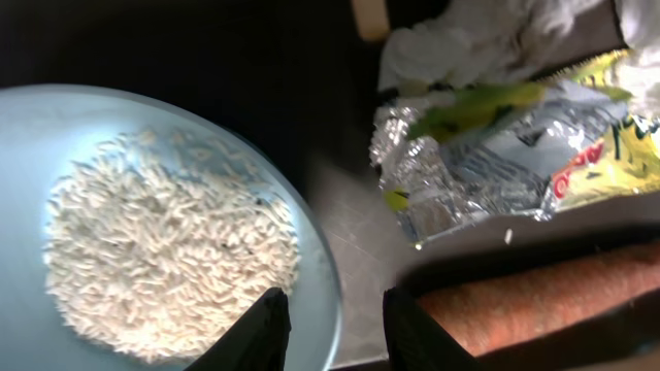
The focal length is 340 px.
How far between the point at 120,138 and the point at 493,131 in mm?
111

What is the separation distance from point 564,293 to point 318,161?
109mm

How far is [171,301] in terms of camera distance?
12.0cm

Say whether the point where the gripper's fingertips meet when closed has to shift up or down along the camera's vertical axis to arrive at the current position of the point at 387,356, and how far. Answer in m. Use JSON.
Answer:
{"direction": "down", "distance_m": 0.048}

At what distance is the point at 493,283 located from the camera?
0.14 m

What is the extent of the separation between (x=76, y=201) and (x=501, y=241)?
16.5cm

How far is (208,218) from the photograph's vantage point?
0.386ft

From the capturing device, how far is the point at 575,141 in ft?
0.23

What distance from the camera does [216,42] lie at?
0.11 meters

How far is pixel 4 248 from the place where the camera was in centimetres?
10.5

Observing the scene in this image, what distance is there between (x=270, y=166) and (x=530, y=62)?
85 mm

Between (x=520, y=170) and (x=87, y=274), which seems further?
(x=87, y=274)

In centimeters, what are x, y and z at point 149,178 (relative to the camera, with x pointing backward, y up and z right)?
(-11.4, 0.3, -6.3)

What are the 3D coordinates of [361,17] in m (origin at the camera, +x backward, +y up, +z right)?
(-0.112, 0.057, 0.010)

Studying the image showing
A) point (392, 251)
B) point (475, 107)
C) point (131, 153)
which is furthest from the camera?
point (392, 251)

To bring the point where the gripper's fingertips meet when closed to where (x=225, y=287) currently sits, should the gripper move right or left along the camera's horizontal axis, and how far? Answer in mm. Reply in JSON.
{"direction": "left", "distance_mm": 38}

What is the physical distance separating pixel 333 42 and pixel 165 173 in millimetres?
73

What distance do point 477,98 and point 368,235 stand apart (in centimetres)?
8.6

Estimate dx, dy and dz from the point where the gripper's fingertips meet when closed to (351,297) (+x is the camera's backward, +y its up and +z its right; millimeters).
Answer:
(-53, -15, 9)

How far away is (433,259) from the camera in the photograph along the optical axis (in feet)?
0.47

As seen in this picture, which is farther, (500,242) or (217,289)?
(500,242)

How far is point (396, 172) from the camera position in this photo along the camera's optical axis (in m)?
0.12

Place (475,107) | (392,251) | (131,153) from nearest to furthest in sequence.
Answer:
1. (475,107)
2. (131,153)
3. (392,251)

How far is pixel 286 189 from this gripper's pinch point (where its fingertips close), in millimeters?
42

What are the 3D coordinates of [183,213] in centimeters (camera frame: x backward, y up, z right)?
(-11.6, -0.9, -5.2)

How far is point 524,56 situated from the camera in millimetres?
90

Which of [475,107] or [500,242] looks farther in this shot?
[500,242]
